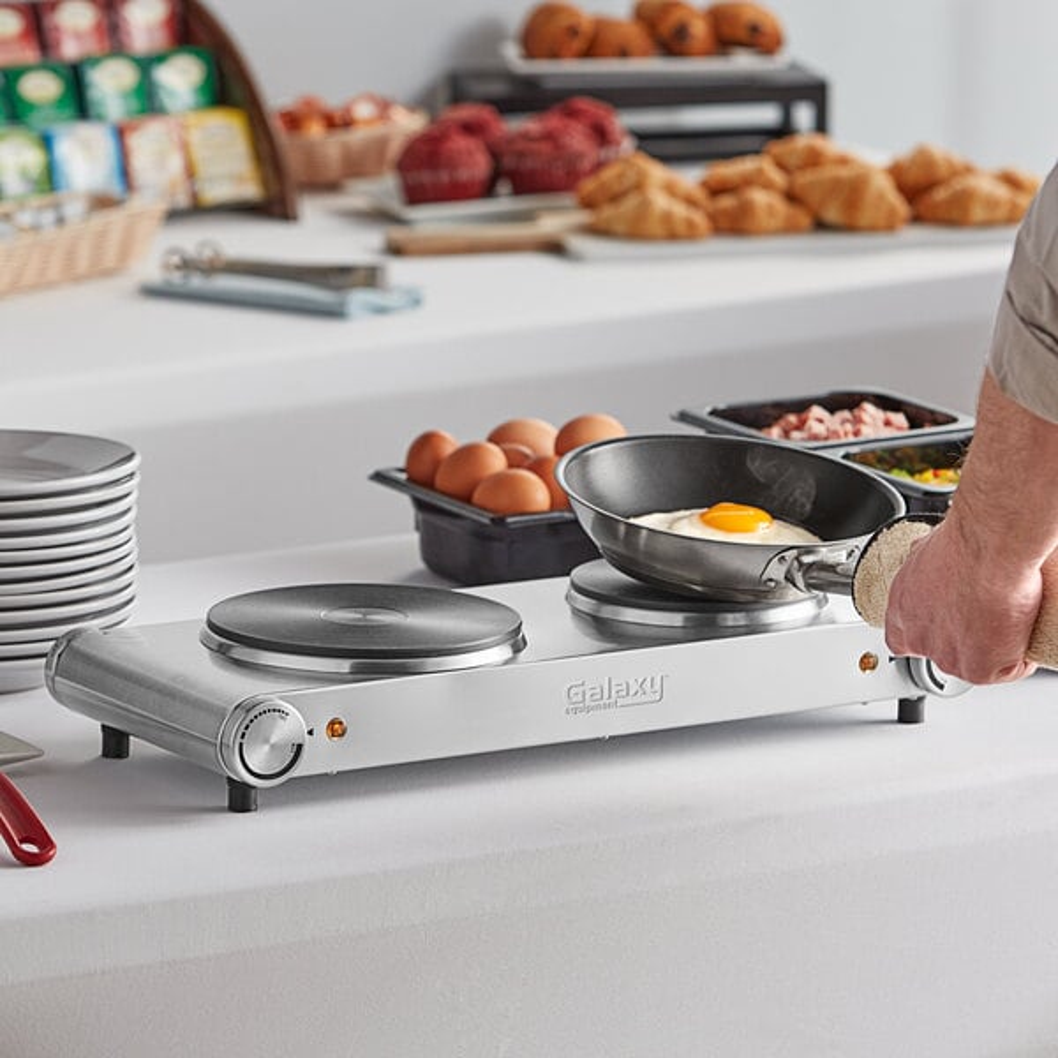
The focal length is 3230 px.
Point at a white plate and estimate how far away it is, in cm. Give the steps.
Pixel: (782, 242)
Endpoints: (566, 249), (1014, 231)
Span in the image = √((1014 − 566)² + (249 − 231)²) = 448 px
True span ≈ 45.7 cm
Distance from the camera = focal length × true span ÷ span in the image = 3230 × 45.7 ÷ 448 = 329.5 cm
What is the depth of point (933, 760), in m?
1.859
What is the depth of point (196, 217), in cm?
360.4
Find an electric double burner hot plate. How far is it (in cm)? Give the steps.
Pixel: (464, 674)
Endpoints: (55, 695), (937, 674)
Span in the image = √((937 − 55)² + (695 − 674)²) = 882 px
True span ≈ 49.9 cm
Distance from the camera = focal length × true span ÷ span in the image = 3230 × 49.9 ÷ 882 = 182.7 cm
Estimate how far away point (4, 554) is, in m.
1.935
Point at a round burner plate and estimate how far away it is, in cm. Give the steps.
Pixel: (364, 630)
Endpoints: (205, 626), (519, 630)
Span in the image = √((519 − 205)² + (630 − 626)²) = 314 px
True span ≈ 17.8 cm
Distance from the camera = focal length × true span ÷ span in the image = 3230 × 17.8 ÷ 314 = 183.1 cm
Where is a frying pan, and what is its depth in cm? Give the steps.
Pixel: (732, 480)
Endpoints: (559, 484), (898, 515)
Span in the image = √((898 − 559)² + (515 − 484)²) = 340 px
True span ≈ 20.9 cm
Distance from the camera = focal length × true span ÷ span in the image = 3230 × 20.9 ÷ 340 = 198.6 cm
